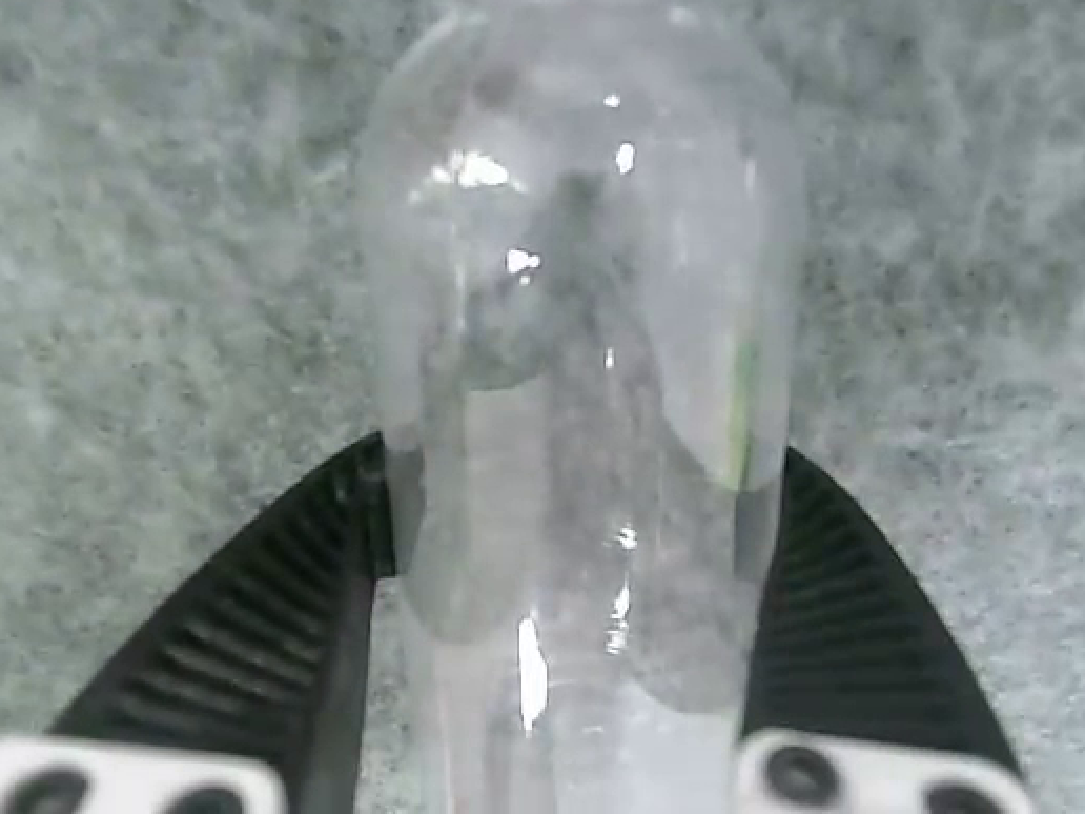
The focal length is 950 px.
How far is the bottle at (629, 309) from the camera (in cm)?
11.6
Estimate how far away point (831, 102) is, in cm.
11.1
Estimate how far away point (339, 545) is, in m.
0.11
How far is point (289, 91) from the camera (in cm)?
11.0
